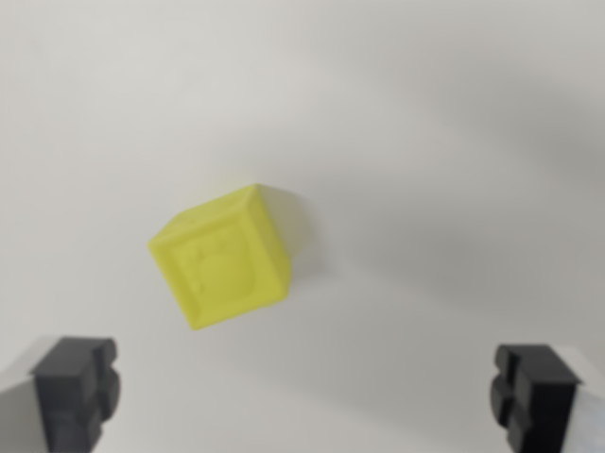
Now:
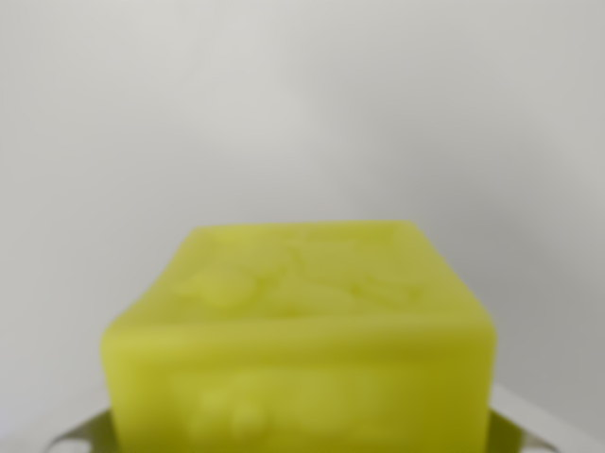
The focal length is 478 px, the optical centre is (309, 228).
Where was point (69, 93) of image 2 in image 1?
out of view
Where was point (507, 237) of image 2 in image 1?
[474, 219]
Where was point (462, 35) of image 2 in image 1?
[332, 27]
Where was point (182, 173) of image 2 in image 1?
[108, 277]
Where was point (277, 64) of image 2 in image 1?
[153, 135]
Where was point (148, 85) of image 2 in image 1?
[37, 205]
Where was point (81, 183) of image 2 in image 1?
[18, 323]
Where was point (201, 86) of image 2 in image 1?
[88, 186]
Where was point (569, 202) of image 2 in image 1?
[529, 157]
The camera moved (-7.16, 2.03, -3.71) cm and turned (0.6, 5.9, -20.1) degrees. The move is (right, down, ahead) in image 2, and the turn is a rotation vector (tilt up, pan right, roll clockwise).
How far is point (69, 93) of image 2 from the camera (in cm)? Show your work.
Match in image 1: out of view, so can't triangulate
Depth by eye ≈ 30.1 cm
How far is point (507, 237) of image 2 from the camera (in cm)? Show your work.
Match in image 1: (474, 219)
Lens distortion: small
Corrected for the turn = (474, 219) rotated by (-0.6, -5.9, 20.1) degrees = (414, 271)
Disparity in x = 414 - 507 = -93 px
Pixels from centre = 414 - 309 = 105 px
Depth = (focal length × move right - pixels from centre × move ahead) / disparity = (478 × (-7.16) - 105 × (-3.71)) / (-93) = (-3422.48 - (-389.55)) / (-93) = -3032.93 / (-93) = 32.6 cm
